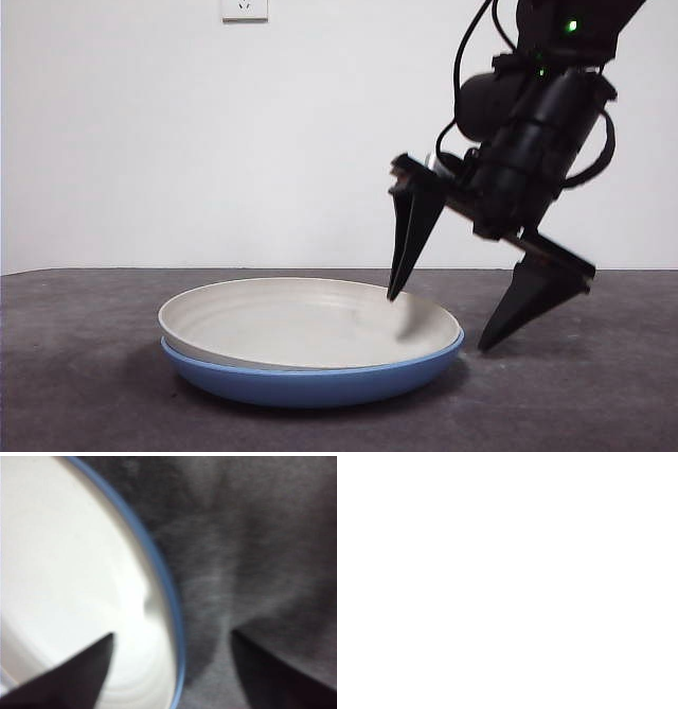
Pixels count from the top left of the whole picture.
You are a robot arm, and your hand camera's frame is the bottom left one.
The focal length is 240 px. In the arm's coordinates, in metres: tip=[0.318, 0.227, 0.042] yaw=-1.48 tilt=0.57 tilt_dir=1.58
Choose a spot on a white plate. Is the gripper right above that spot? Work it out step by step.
White plate: at (69, 561)
Spot straight below the gripper: (174, 638)
Offset right in the image ≈ -0.078 m
Offset up in the image ≈ 0.030 m
Image right, in the arm's axes = (cos(yaw), sin(yaw)) = (cos(-1.48), sin(-1.48)) = (0.091, -0.996)
Image up, in the arm's axes = (-sin(yaw), cos(yaw)) = (0.996, 0.091)
Move = offset right × image right + offset up × image up = -0.078 × (0.091, -0.996) + 0.030 × (0.996, 0.091) = (0.023, 0.080) m
Goal = tip + move = (0.318, 0.227) + (0.023, 0.080) = (0.341, 0.307) m
Length of the move = √(0.023² + 0.080²) = 0.083 m
Lined up (within 0.02 m)? 0.083 ≥ 0.02, so no
